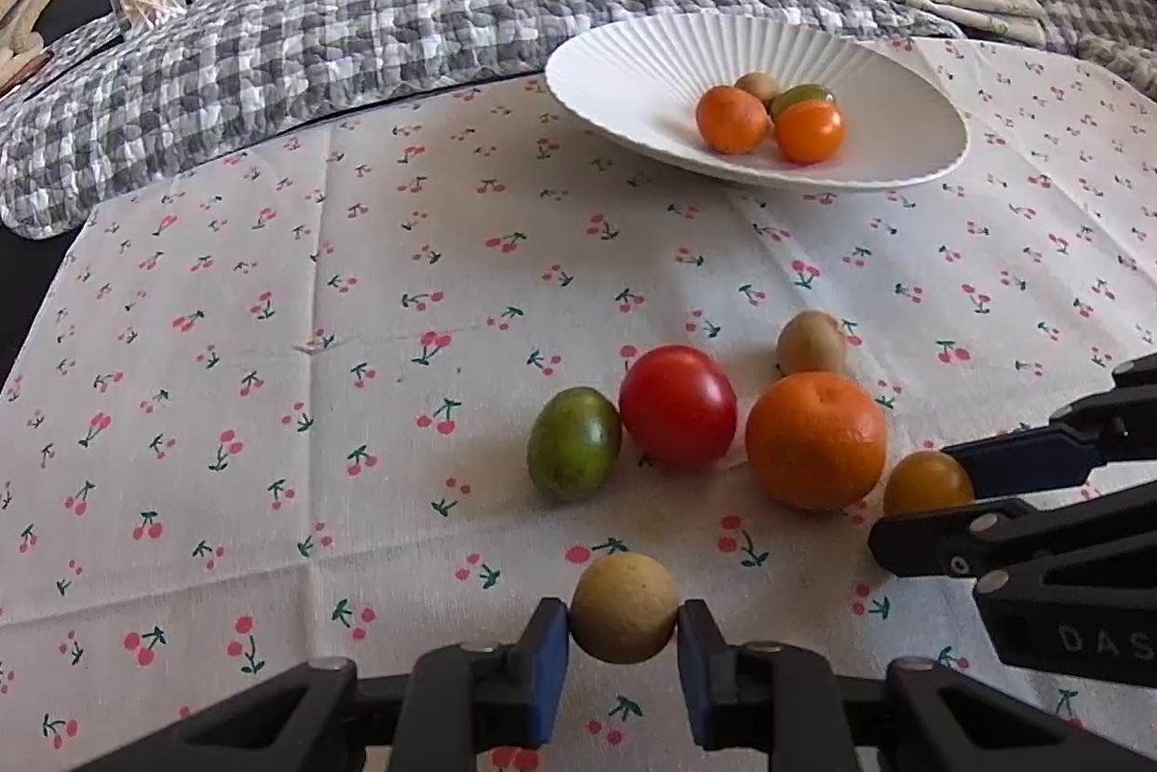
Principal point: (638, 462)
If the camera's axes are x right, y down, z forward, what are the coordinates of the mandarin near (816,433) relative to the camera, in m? (0.054, -0.005, 0.189)
